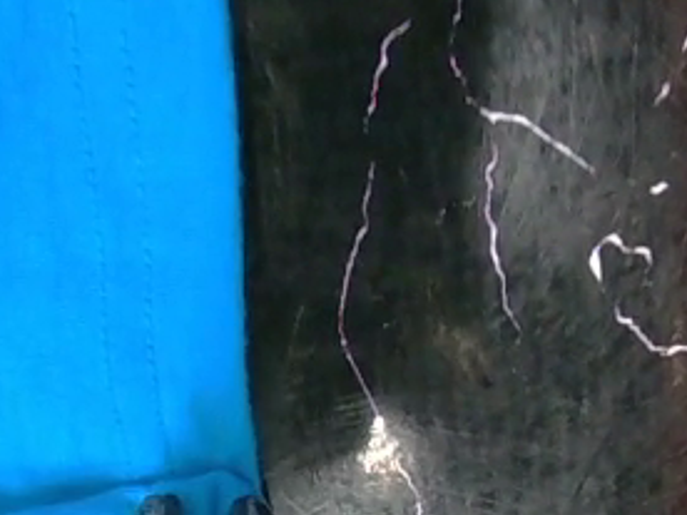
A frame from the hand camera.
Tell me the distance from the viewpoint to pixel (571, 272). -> 14.4cm
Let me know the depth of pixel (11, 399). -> 14.1cm
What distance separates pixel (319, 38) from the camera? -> 13.2cm
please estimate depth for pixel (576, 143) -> 13.8cm
